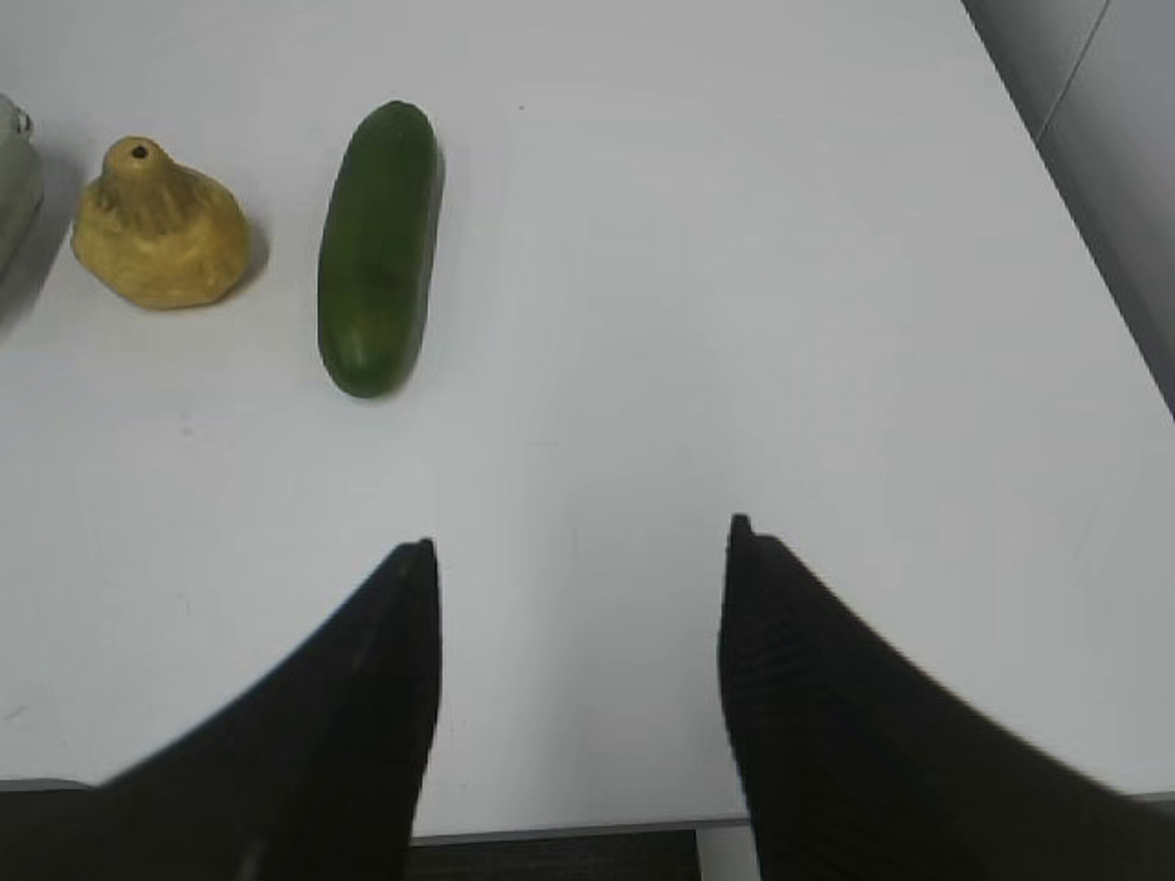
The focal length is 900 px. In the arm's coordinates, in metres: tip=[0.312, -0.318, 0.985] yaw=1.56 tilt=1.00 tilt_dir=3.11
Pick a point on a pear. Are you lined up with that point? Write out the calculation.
Pear: at (158, 228)
Going straight down, the gripper lands at: (557, 839)
Gap right in the image ≈ -0.172 m
Gap up in the image ≈ 0.236 m
Image right, in the arm's axes = (cos(yaw), sin(yaw)) = (cos(1.56), sin(1.56)) = (0.011, 1.000)
Image up, in the arm's axes = (-sin(yaw), cos(yaw)) = (-1.000, 0.011)
Move = gap right * image right + gap up * image up = -0.172 * (0.011, 1.000) + 0.236 * (-1.000, 0.011) = (-0.238, -0.169) m
Goal = tip + move = (0.312, -0.318) + (-0.238, -0.169) = (0.074, -0.487) m
Distance to move = sqrt((-0.238)^2 + (-0.169)^2) = 0.292 m
Lined up (within 0.02 m)? 0.292 >= 0.02, so no
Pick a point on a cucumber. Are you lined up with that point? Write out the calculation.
Cucumber: at (377, 248)
Going straight down, the gripper lands at: (557, 839)
Gap right in the image ≈ -0.082 m
Gap up in the image ≈ 0.240 m
Image right, in the arm's axes = (cos(yaw), sin(yaw)) = (cos(1.56), sin(1.56)) = (0.011, 1.000)
Image up, in the arm's axes = (-sin(yaw), cos(yaw)) = (-1.000, 0.011)
Move = gap right * image right + gap up * image up = -0.082 * (0.011, 1.000) + 0.240 * (-1.000, 0.011) = (-0.241, -0.079) m
Goal = tip + move = (0.312, -0.318) + (-0.241, -0.079) = (0.071, -0.397) m
Distance to move = sqrt((-0.241)^2 + (-0.079)^2) = 0.254 m
Lined up (within 0.02 m)? 0.254 >= 0.02, so no
